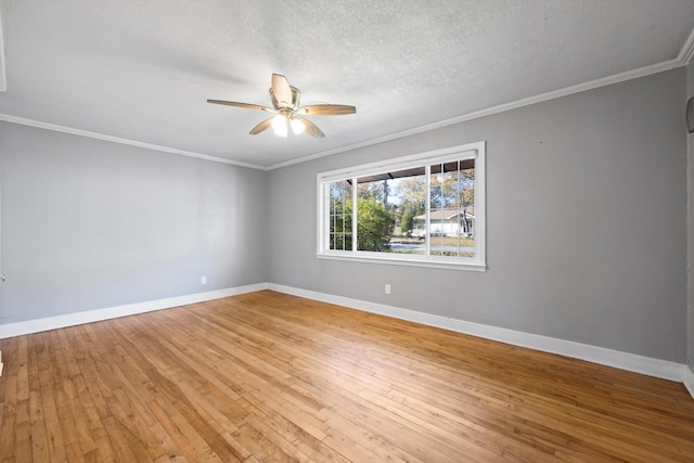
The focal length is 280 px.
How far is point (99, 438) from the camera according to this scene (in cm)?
163

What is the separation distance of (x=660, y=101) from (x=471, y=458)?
311cm

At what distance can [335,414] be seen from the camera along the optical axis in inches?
71.8

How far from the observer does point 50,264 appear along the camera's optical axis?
3.48 m

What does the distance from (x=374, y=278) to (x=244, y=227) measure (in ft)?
9.66

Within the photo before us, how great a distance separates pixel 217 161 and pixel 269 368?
403cm

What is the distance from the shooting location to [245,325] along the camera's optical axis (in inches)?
140

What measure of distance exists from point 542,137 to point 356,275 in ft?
9.62

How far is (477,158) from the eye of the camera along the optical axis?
3195mm

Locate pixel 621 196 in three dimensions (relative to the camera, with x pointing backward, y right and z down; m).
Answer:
(-2.43, 2.42, -0.31)

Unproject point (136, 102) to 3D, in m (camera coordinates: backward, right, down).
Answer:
(-2.88, -2.21, -1.35)

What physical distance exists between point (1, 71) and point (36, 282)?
2.46 m

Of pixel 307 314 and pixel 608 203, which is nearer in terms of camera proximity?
pixel 608 203

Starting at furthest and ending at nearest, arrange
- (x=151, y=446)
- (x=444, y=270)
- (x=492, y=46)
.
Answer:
(x=444, y=270) → (x=492, y=46) → (x=151, y=446)

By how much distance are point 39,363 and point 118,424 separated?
1.62 metres

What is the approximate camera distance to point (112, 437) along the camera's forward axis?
1639 mm

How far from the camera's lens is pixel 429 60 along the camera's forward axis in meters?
2.18

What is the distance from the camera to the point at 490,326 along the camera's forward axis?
3.07 metres

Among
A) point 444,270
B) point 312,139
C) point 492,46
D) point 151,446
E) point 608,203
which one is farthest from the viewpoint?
point 312,139

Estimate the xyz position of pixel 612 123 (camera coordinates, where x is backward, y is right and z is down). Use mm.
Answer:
(-2477, 2382, -974)

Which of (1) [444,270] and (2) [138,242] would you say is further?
(2) [138,242]

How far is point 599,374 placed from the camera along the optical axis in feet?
7.57

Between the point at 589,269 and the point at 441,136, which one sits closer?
the point at 589,269
